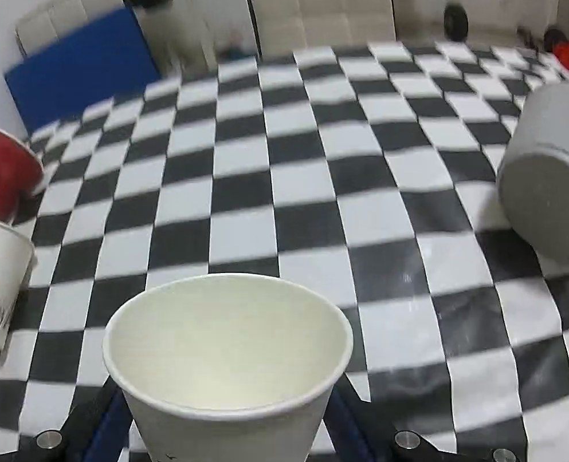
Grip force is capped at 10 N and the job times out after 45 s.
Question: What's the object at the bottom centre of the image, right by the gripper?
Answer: It's a white cup with its open rim facing the camera.

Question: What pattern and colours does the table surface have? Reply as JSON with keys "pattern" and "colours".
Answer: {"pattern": "checkered", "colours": ["black", "white"]}

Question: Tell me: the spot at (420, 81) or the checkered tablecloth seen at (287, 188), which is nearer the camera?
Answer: The checkered tablecloth seen at (287, 188) is closer.

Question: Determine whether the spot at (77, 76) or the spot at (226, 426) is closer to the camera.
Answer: The spot at (226, 426) is closer to the camera.

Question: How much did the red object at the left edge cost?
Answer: I can't tell its price from the photo.

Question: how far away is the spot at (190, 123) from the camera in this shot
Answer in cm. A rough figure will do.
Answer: Depth: 30 centimetres.

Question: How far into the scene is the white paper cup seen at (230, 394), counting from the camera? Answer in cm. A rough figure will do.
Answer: It's about 10 centimetres away.

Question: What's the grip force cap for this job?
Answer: 10 N

